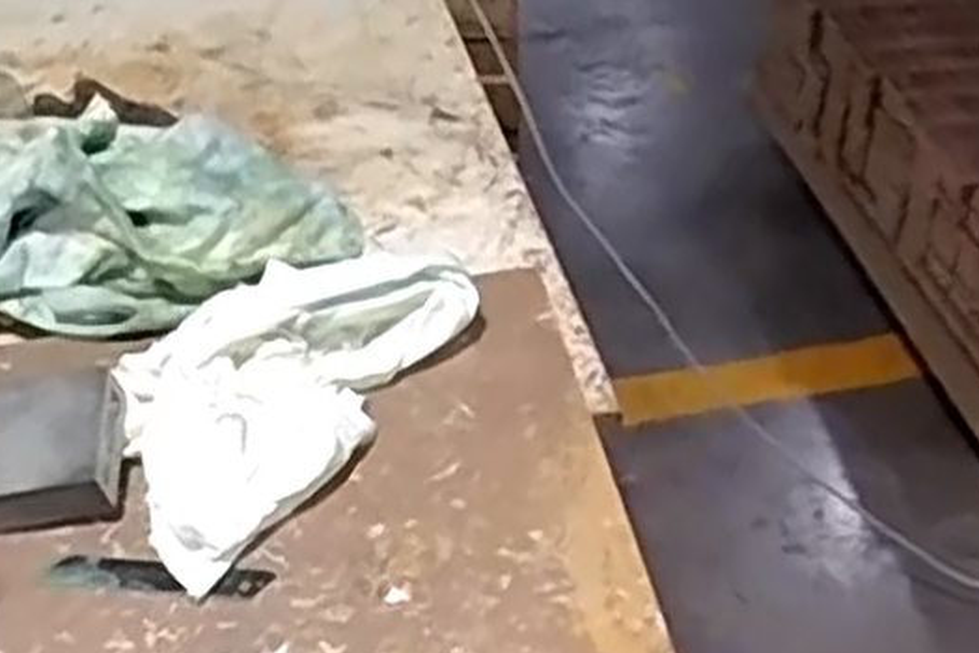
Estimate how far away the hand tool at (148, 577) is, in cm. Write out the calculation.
Opposite edges: (49, 568), (268, 585)
Actual span across the line of sight ~ 9.8 cm
Span in the image = sqrt((268 - 49)**2 + (585 - 568)**2) = 220 px
Focal length ~ 1260 px
Depth = focal length * actual span / span in the image = 1260 * 9.8 / 220 = 56.1 cm
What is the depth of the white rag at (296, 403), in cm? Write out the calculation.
Opposite edges: (150, 543), (456, 264)
Actual span across the line of sight ~ 20.7 cm
Span in the image = sqrt((456 - 150)**2 + (543 - 264)**2) = 414 px
Depth = focal length * actual span / span in the image = 1260 * 20.7 / 414 = 63.0 cm
